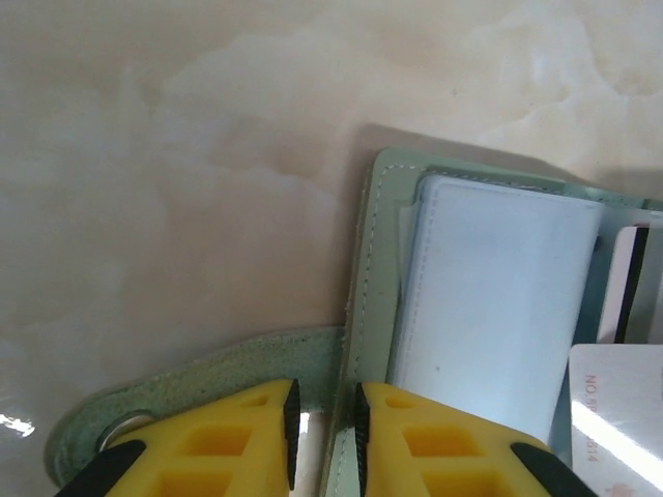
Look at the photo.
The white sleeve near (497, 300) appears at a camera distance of 0.102 meters.
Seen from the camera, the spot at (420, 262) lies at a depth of 0.094 meters.
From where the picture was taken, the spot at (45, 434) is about 0.077 meters away.
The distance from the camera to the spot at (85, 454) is 0.080 meters.
